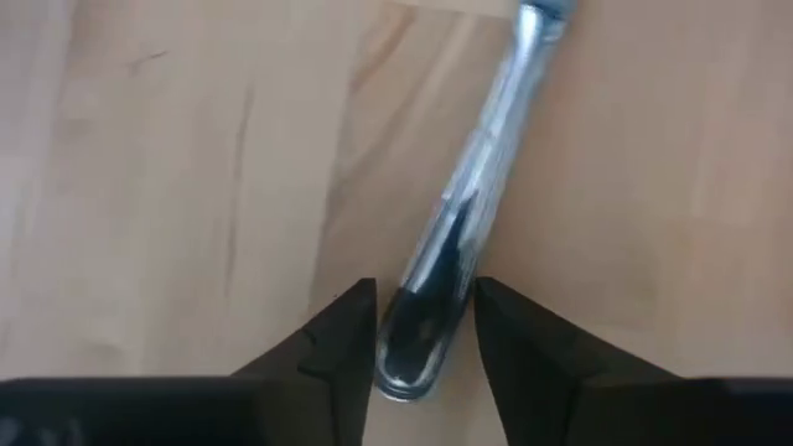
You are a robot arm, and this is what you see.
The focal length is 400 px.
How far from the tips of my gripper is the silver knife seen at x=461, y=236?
Around 2.6 centimeters to the silver knife seen at x=461, y=236.
